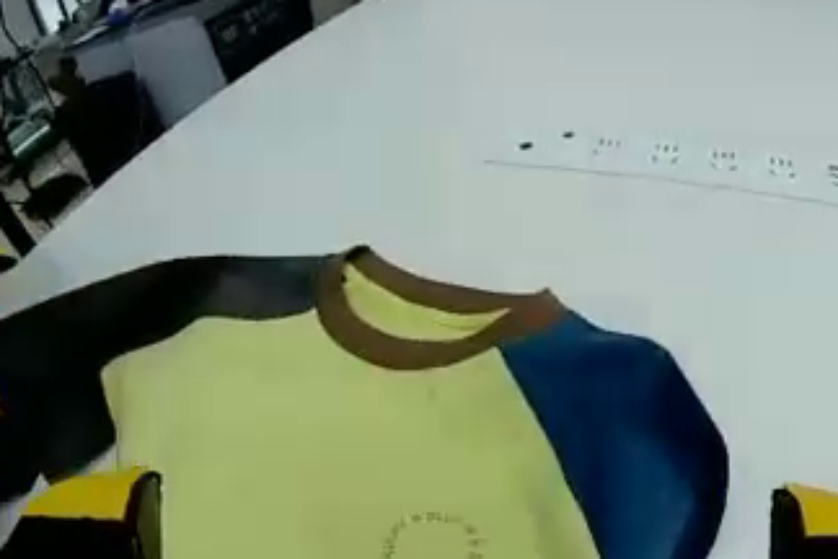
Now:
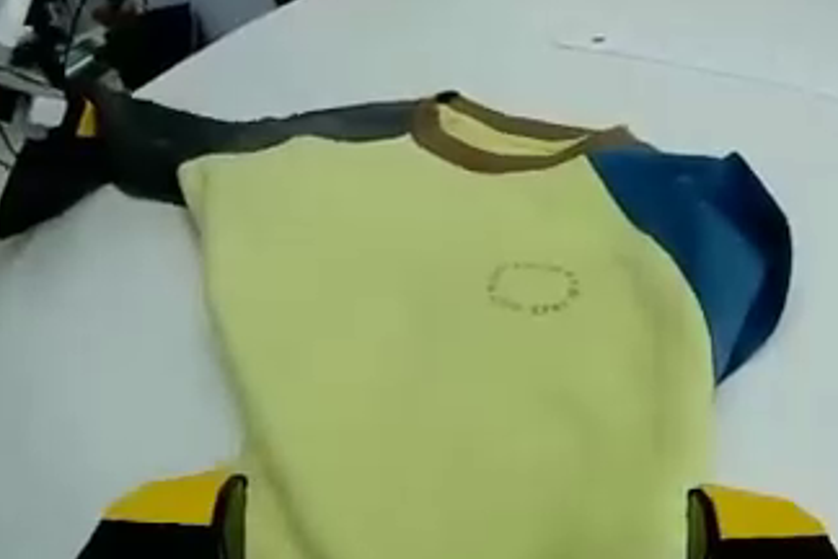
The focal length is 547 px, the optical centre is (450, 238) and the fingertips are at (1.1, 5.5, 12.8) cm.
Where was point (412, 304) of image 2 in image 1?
out of view
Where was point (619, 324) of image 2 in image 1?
out of view
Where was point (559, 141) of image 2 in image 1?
[476, 315]
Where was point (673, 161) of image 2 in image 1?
[597, 350]
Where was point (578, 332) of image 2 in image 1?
out of view
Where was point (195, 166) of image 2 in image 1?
[112, 372]
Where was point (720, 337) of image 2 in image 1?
out of view
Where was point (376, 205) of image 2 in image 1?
[281, 422]
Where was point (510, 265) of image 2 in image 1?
[411, 518]
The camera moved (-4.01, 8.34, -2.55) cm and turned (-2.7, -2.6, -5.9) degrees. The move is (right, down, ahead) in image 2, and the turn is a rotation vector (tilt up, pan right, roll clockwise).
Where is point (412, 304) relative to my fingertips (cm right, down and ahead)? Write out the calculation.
Match in image 1: out of view, so can't triangulate
Estimated depth ≈ 21.8 cm
Right of the camera = (x - centre x) · depth / focal length = (412 - 450) · 21.8 / 547 = -1.5 cm
Down from the camera = (y - centre y) · depth / focal length = (304 - 238) · 21.8 / 547 = 2.6 cm
Offset = (right, down, depth) - fingertips = (-1.5, 2.6, 21.8) - (1.1, 5.5, 12.8) = (-2.6, -2.9, 9.0) cm
Between the fingers? no
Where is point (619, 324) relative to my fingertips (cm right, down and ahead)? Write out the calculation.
Match in image 1: out of view, so can't triangulate
Estimated depth ≈ 19.2 cm
Right of the camera ≈ 6.2 cm
Down from the camera ≈ 3.2 cm
Offset = (right, down, depth) - fingertips = (6.2, 3.2, 19.2) - (1.1, 5.5, 12.8) = (5.1, -2.3, 6.4) cm
Between the fingers? no
